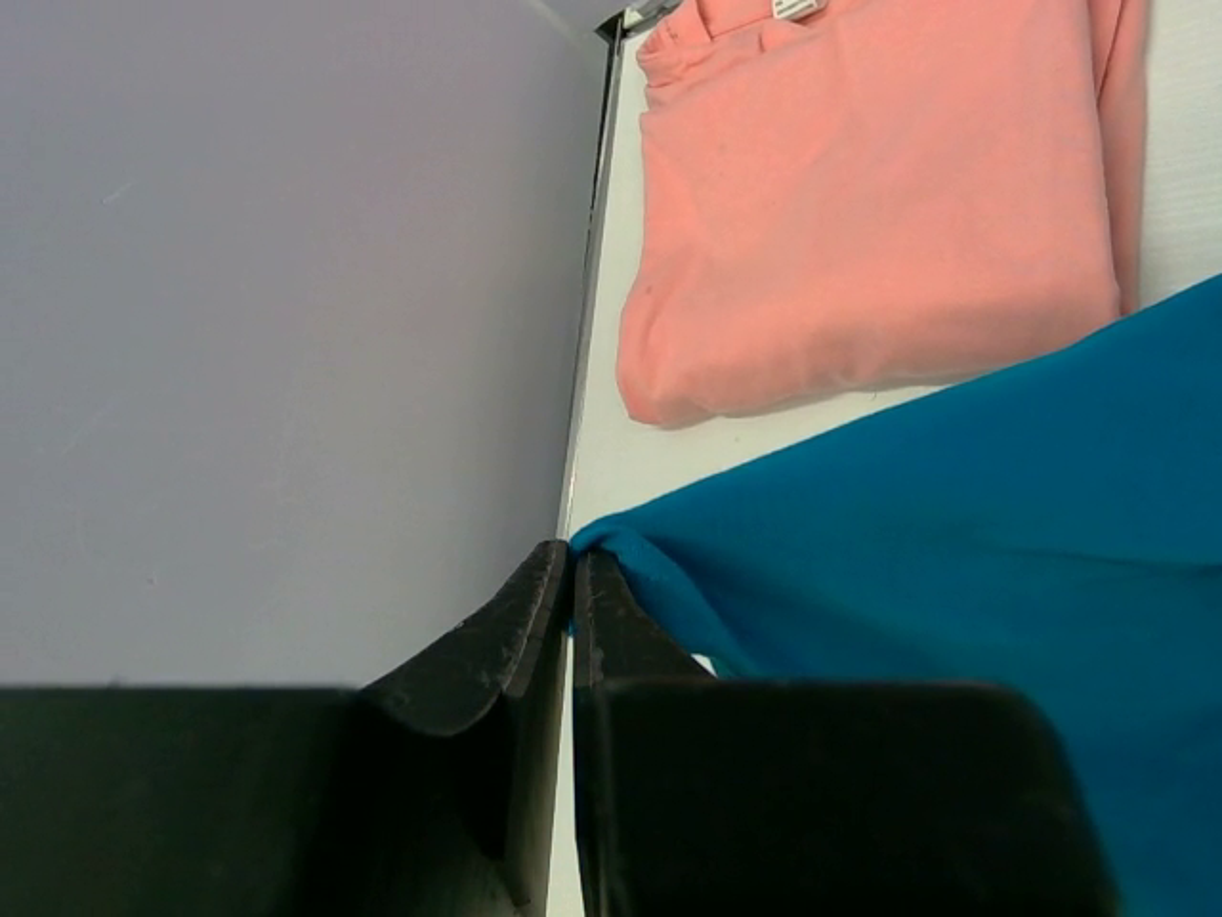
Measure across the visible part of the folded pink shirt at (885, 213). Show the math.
True size ~ 24.5 cm
Edge pixels: (644, 213), (1135, 213)
Apparent size = 1135 - 644 = 491 px
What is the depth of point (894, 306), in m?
0.30
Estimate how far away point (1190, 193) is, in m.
0.27
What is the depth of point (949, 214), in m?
0.30
